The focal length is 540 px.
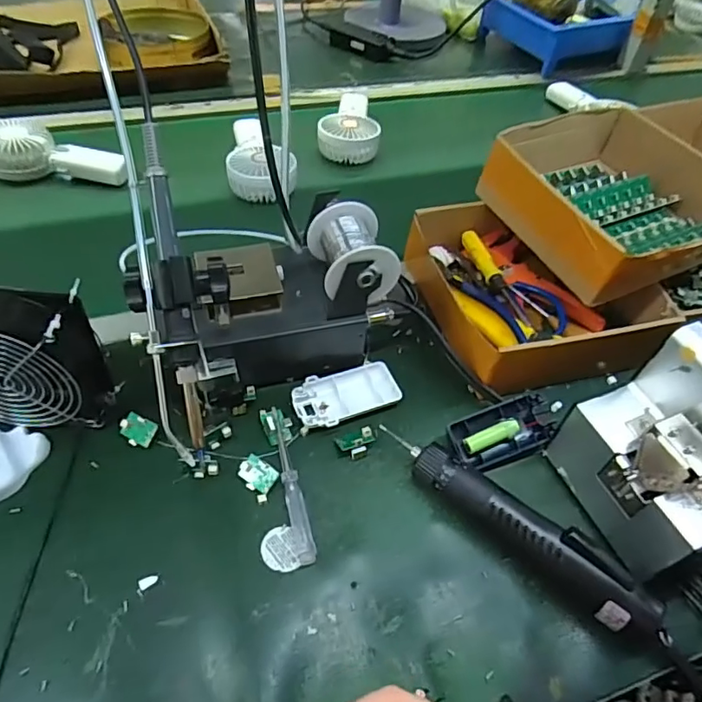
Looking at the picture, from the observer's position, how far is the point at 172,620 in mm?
369

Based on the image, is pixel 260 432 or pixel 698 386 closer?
pixel 698 386

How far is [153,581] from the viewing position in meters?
0.39

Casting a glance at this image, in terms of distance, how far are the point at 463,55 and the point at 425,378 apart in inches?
34.68

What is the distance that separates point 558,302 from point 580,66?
76.2cm

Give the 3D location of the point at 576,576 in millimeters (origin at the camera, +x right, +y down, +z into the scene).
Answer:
(159, 159, 381)

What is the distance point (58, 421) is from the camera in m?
0.45

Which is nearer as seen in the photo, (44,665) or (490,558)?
(44,665)

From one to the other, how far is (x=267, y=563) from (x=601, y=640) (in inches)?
9.60

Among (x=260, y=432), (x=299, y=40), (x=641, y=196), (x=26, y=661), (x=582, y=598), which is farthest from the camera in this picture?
(x=299, y=40)

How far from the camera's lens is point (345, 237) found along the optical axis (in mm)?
456

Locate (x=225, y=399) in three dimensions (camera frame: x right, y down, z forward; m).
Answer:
(-0.100, 0.039, 0.434)

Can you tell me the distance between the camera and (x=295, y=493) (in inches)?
16.70

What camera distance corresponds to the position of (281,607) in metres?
0.38

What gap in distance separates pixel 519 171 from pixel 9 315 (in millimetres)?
458

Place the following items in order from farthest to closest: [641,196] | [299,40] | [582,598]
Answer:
1. [299,40]
2. [641,196]
3. [582,598]

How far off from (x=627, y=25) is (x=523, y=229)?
748 millimetres

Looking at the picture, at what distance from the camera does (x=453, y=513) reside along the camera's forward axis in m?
0.43

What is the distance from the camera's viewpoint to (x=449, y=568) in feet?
1.33

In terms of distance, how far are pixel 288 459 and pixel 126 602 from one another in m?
0.15

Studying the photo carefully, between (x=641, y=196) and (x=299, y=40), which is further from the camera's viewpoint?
(x=299, y=40)

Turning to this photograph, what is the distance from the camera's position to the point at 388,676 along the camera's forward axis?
0.36 metres

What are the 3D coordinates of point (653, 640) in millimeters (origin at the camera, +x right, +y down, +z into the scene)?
(210, 201, 376)
